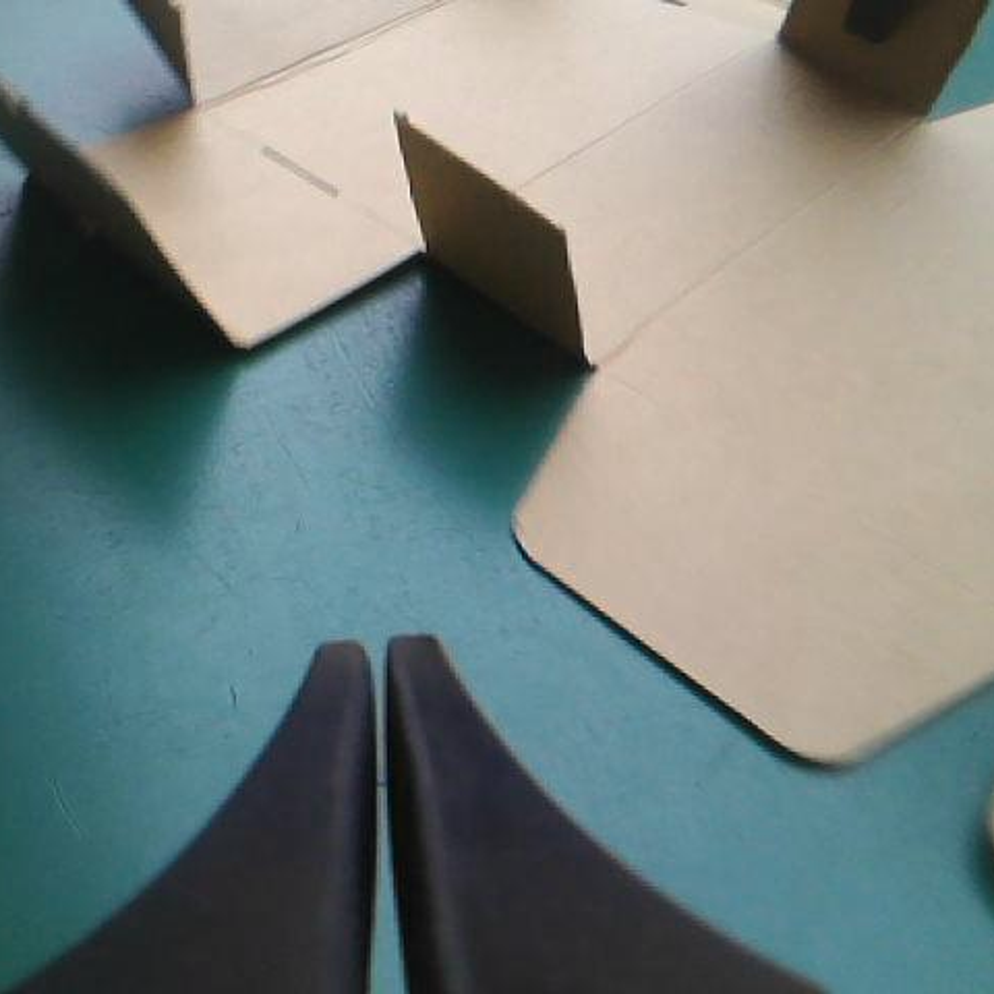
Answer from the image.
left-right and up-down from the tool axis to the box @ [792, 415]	right: 0.169 m, down: 0.062 m
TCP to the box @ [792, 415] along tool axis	0.284 m
